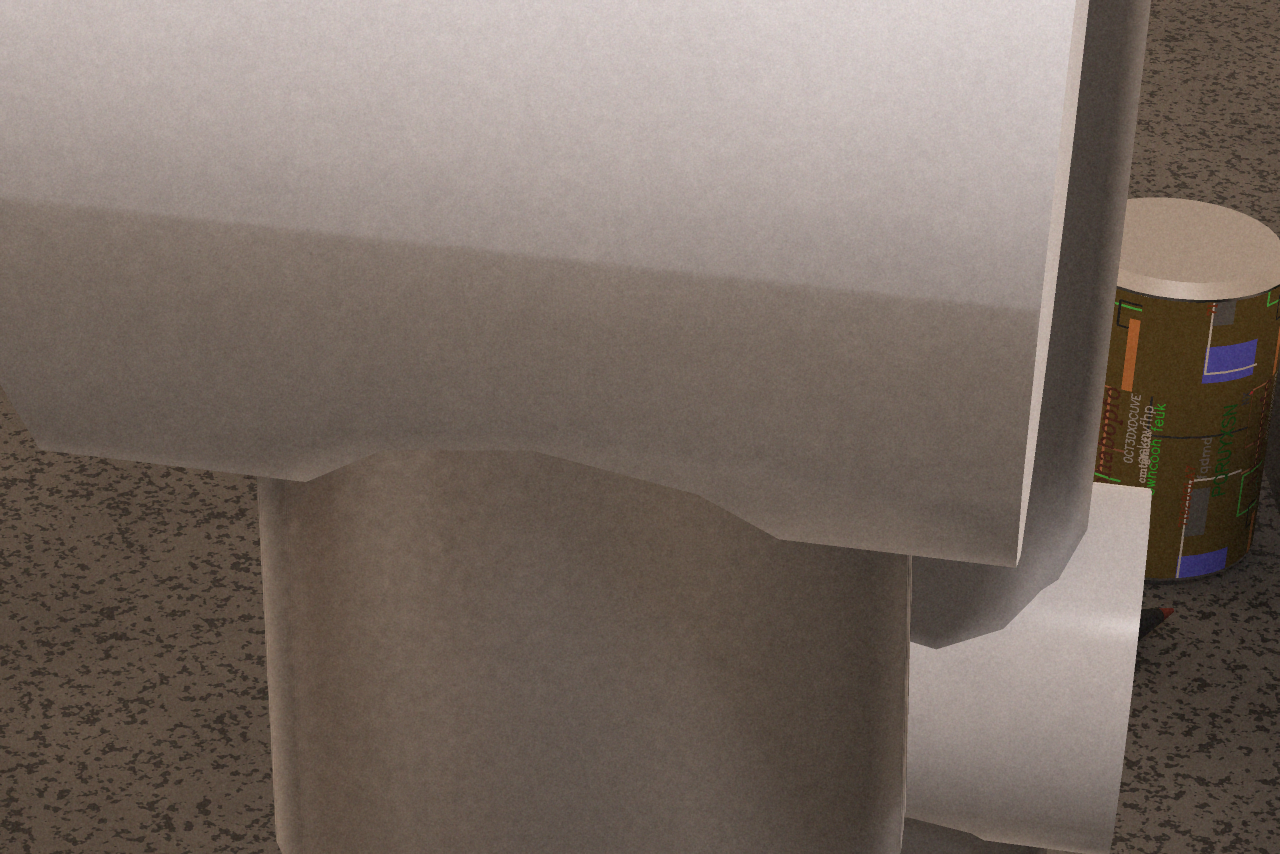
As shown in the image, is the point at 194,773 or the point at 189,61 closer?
the point at 189,61

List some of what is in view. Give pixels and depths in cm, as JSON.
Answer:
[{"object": "can", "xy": [1192, 379], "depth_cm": 100.9}]

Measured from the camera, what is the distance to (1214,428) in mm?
1019

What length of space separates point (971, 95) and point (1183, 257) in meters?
0.81

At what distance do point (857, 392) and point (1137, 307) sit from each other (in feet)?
2.57

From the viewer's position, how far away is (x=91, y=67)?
23.0cm

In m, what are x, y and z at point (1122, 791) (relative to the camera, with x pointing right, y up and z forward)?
(0.143, -0.108, 0.942)

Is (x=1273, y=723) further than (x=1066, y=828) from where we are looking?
Yes

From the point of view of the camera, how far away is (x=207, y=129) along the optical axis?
9.06 inches

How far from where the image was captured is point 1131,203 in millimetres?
1050

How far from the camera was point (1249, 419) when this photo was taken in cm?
102.6

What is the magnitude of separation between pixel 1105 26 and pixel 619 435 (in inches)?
12.14

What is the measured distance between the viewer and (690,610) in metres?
0.25

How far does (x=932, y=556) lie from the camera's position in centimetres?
24.9

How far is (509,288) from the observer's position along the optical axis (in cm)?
23.1

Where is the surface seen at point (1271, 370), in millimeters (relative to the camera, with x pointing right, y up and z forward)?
(203, 18, 1026)
